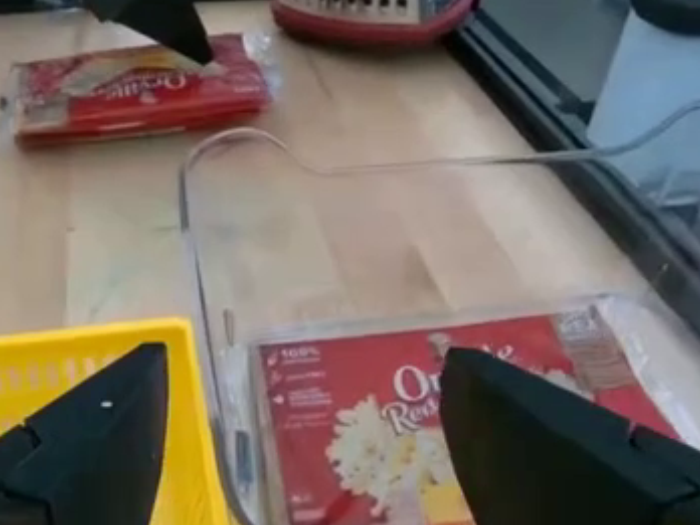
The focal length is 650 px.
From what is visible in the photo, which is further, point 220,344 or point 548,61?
point 548,61

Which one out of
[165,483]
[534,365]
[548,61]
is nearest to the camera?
[165,483]

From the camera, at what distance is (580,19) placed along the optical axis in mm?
2704

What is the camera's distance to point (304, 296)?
0.327 m

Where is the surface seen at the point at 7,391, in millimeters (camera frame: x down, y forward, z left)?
(48, 224, 127)

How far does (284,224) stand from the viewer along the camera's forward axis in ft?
1.199

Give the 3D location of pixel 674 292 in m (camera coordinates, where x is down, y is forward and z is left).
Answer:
(0.015, 0.354, -0.158)

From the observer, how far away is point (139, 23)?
1.257ft

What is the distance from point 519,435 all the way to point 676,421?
0.248m

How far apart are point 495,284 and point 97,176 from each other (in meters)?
0.236

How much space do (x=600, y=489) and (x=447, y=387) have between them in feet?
0.123

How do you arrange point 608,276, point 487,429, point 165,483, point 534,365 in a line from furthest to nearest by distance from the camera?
point 608,276, point 534,365, point 165,483, point 487,429

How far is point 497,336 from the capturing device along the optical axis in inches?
11.73

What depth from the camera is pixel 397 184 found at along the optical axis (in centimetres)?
40.6

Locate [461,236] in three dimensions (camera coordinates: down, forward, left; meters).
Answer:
(-0.015, 0.376, -0.059)

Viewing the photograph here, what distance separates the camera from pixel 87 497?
64mm

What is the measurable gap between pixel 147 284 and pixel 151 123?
13.1 centimetres

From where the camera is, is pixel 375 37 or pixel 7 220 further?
pixel 375 37

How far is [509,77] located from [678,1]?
1.188 m

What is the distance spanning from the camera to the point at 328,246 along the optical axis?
0.357 meters

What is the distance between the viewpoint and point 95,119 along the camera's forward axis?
383mm

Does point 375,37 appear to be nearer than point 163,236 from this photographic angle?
No

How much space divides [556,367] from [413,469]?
0.084 m
